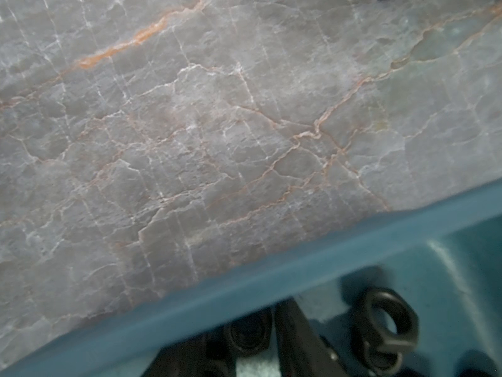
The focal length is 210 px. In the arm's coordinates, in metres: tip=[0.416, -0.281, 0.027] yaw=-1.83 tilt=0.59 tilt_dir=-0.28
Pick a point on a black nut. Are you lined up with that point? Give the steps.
Black nut: pixel (385, 342)
Going straight down, the gripper lands at: (238, 295)
Offset right in the picture ≈ 0.058 m
Offset up in the picture ≈ -0.009 m
Picture right, in the arm's axes = (cos(yaw), sin(yaw)) = (cos(-1.83), sin(-1.83)) = (-0.256, -0.967)
Picture up, in the arm's axes = (-sin(yaw), cos(yaw)) = (0.967, -0.256)
Move = offset right · picture right + offset up · picture up = 0.058 · (-0.256, -0.967) + (-0.009) · (0.967, -0.256) = (-0.024, -0.054) m
New position = tip + move = (0.416, -0.281) + (-0.024, -0.054) = (0.392, -0.335) m
Length of the move = √((-0.024)² + (-0.054)²) = 0.059 m
Lined up (within 0.02 m)? 0.059 ≥ 0.02, so no
